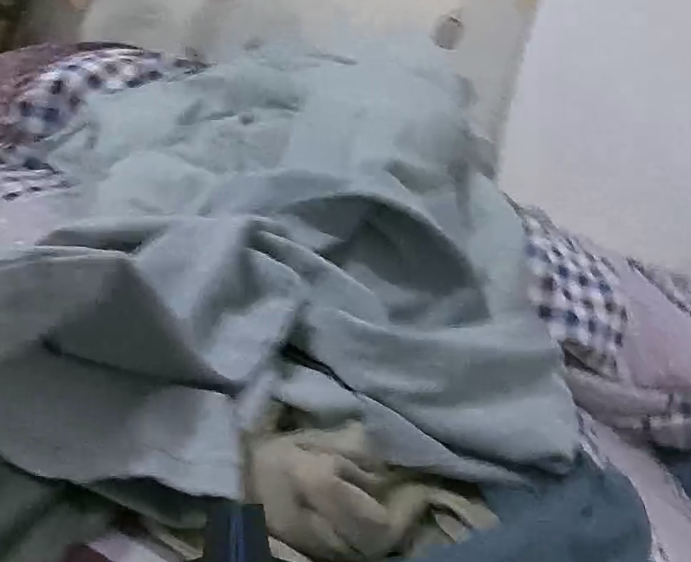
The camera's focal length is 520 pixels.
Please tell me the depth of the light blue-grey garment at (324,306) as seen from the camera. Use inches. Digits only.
12.7
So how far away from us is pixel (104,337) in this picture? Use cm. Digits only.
24.5
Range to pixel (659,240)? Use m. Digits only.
1.269
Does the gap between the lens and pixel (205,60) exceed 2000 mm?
no
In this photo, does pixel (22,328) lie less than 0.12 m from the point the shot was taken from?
no
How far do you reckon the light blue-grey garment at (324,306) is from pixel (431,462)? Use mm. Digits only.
117
